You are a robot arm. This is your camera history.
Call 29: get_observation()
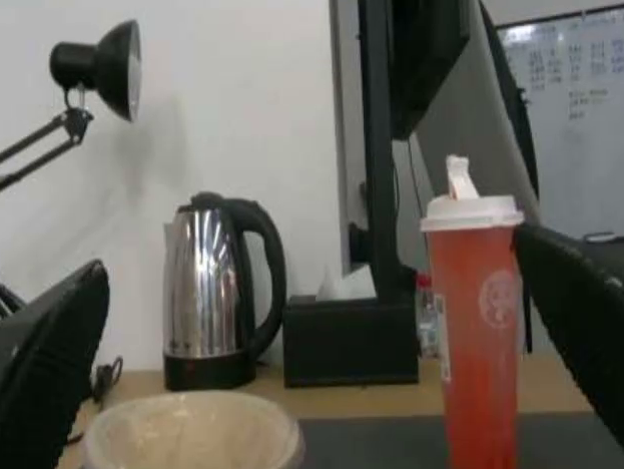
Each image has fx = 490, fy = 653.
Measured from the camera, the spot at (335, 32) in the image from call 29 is 93.6 centimeters away.
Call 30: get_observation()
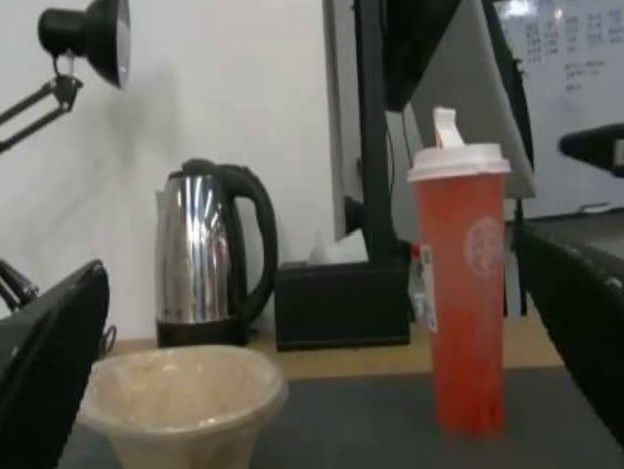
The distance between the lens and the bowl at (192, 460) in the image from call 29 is 41.6 centimeters.
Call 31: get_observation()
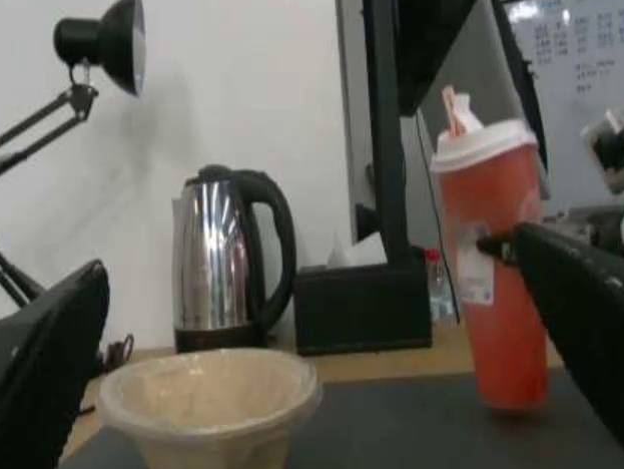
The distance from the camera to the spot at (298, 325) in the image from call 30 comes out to 75.1 centimeters.
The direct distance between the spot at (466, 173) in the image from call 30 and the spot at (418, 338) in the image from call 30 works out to 39.4 centimeters.
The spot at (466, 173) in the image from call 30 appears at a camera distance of 41.3 centimeters.
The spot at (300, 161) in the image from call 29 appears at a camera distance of 89.4 centimeters.
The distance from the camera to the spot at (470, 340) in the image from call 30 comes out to 43.0 centimeters.
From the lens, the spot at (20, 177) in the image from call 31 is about 94.8 centimeters away.
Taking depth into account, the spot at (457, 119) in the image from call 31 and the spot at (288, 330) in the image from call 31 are 50.4 centimeters apart.
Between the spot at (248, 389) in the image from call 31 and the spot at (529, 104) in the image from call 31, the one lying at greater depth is the spot at (529, 104) in the image from call 31.
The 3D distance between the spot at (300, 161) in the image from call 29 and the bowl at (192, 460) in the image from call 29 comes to 54.4 centimeters.
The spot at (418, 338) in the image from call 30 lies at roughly 77.2 centimeters from the camera.
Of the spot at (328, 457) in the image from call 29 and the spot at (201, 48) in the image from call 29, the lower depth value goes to the spot at (328, 457) in the image from call 29.
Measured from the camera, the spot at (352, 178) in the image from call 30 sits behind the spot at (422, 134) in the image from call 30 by 85.1 centimeters.
